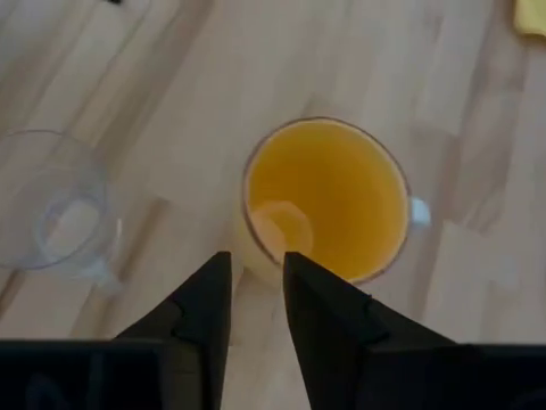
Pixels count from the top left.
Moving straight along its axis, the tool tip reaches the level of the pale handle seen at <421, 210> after 18.7 centimetres.
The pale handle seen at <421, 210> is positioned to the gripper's right.
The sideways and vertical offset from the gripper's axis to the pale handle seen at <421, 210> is 14.8 centimetres to the right and 4.8 centimetres down.
